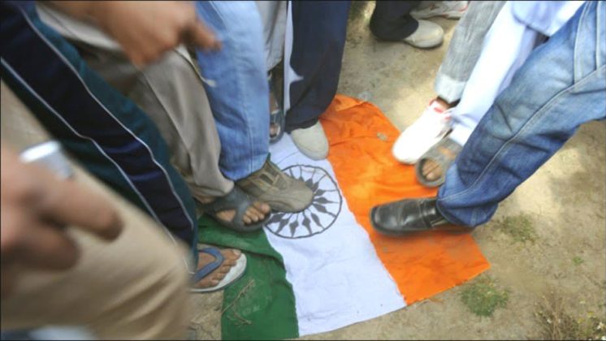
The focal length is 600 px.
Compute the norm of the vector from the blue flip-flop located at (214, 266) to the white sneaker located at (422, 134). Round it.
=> Somewhere around 2 feet.
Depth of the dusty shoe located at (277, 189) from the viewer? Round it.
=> Depth: 5 feet.
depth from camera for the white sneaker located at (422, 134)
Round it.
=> Close to 6 feet.
